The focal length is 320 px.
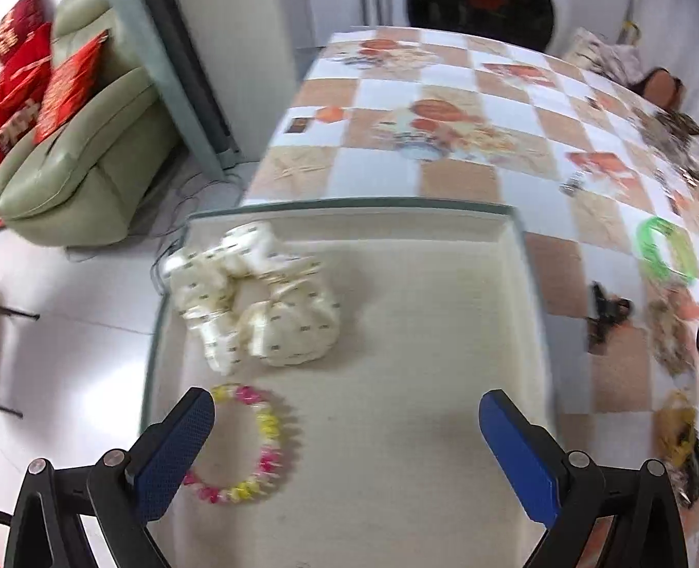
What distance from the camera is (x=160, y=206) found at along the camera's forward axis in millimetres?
1015

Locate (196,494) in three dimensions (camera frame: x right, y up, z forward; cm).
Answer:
(-8.8, -11.9, 13.6)

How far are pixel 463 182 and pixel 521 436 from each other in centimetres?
20.2

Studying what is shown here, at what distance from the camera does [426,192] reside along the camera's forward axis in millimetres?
226

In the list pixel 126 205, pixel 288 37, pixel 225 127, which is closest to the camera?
pixel 288 37

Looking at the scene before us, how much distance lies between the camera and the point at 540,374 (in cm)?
13.7

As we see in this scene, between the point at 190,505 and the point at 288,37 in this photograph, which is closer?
the point at 190,505

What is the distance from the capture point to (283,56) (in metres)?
0.69

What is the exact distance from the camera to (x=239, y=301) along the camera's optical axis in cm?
17.8

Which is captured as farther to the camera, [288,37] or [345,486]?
[288,37]

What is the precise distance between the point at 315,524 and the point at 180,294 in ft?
0.47

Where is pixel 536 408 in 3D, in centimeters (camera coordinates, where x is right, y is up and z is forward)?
(9.9, -6.4, 13.6)

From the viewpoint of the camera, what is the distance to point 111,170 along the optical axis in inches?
24.31

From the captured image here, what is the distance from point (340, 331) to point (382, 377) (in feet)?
0.12

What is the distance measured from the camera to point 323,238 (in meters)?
0.21

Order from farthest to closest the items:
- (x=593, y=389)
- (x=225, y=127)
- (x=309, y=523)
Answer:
(x=225, y=127) → (x=593, y=389) → (x=309, y=523)

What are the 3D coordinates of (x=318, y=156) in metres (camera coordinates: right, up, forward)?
(-0.026, 0.107, 0.250)

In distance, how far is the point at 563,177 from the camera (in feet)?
0.75

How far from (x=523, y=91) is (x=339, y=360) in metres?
0.37

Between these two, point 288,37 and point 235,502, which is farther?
point 288,37

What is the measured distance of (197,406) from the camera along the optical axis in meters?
0.09

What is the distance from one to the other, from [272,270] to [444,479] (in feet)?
0.47

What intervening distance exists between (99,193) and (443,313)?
2.855 feet
